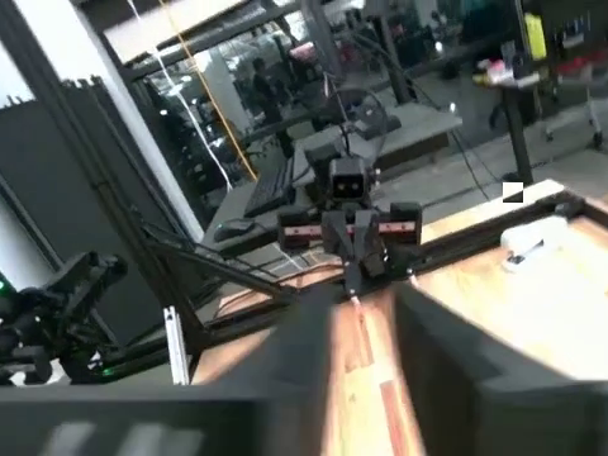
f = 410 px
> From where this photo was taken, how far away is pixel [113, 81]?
3404 mm
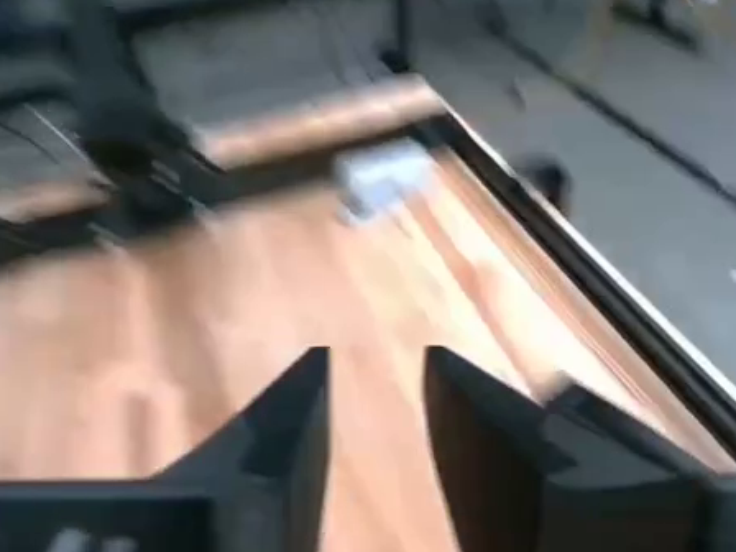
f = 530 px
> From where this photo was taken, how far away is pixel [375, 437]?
400 mm
